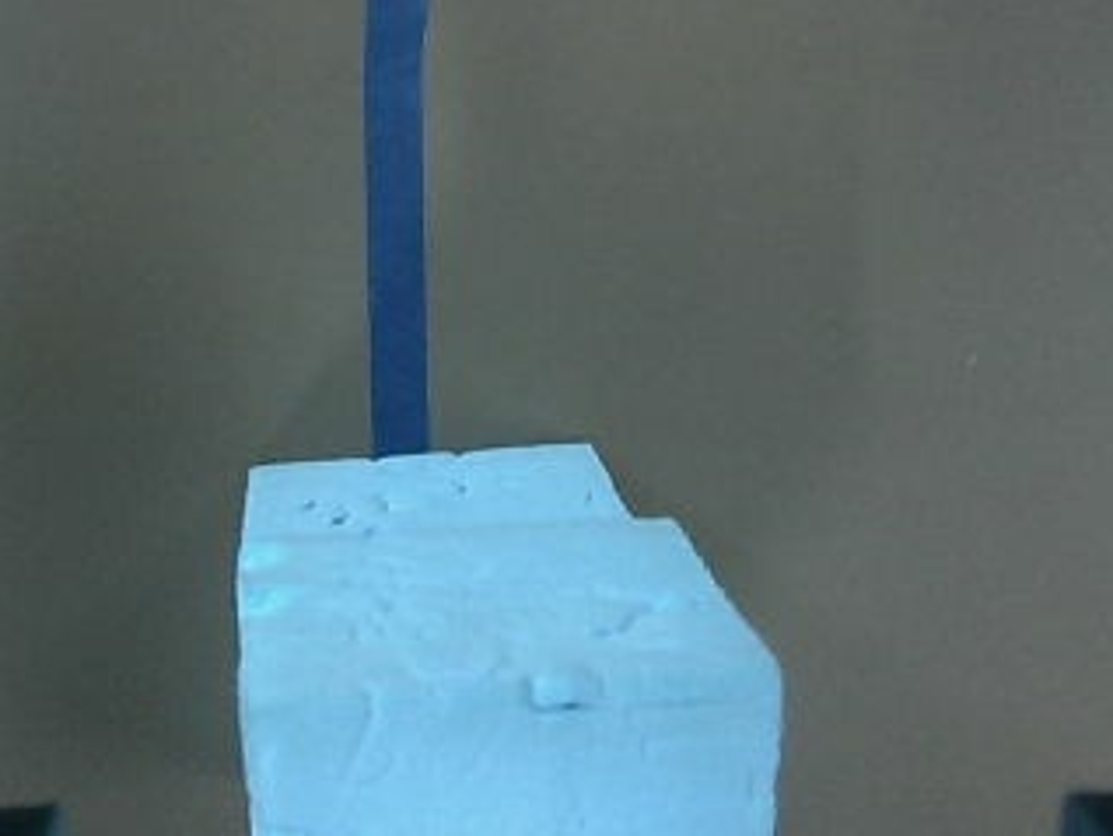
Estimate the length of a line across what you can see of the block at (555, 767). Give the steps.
Physical size: about 7.0 cm
Endpoints: (246, 767), (775, 767)
Size in the image = 775 - 246 = 529 px
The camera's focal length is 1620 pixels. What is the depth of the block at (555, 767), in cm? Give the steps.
Distance from the camera = focal length * physical size / size in the image = 1620 * 7.0 / 529 = 21.4 cm
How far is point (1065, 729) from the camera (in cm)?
32.5
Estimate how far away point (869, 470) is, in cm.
31.3
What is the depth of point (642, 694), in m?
0.212
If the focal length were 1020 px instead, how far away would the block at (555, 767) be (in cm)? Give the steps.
Distance from the camera = focal length * physical size / size in the image = 1020 * 7.0 / 529 = 13.5 cm
